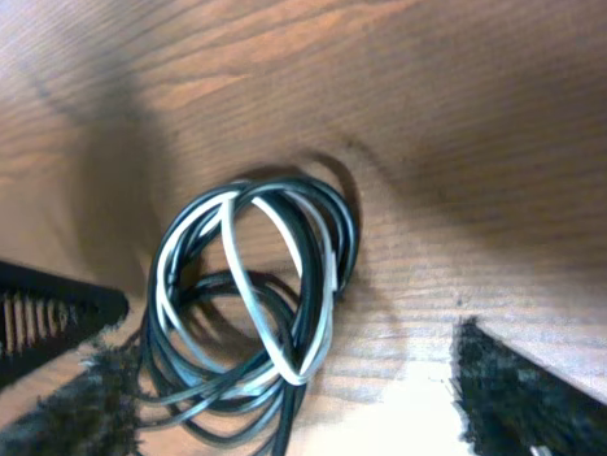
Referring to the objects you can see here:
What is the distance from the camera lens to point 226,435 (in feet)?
0.698

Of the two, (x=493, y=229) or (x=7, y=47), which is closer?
(x=493, y=229)

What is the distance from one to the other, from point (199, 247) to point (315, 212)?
2.95 inches

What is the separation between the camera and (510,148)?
160 mm

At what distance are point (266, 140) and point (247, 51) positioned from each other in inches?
2.12

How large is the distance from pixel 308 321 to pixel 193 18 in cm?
19.6

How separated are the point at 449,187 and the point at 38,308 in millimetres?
194

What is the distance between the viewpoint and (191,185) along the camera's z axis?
24.5 cm

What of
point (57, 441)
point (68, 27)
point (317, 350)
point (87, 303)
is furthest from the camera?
point (68, 27)

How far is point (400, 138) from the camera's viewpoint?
18.2 cm

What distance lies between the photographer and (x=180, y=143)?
251 millimetres

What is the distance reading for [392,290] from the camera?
179 millimetres

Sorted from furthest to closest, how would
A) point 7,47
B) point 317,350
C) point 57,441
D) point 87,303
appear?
point 7,47, point 87,303, point 317,350, point 57,441

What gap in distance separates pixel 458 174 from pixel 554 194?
1.31 inches

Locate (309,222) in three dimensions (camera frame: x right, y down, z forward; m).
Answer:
(0.002, -0.002, 0.190)

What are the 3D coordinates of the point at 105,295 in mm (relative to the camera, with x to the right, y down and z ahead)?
(-103, 35, 213)

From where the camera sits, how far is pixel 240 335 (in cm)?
22.0

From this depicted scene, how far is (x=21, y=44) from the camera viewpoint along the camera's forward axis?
0.371 meters

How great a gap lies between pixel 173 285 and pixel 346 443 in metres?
0.115

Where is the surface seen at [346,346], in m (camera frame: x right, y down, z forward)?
(0.019, 0.052, 0.188)

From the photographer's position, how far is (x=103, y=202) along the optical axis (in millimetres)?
289

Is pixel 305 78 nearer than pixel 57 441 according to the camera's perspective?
No

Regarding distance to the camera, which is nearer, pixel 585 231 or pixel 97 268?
pixel 585 231
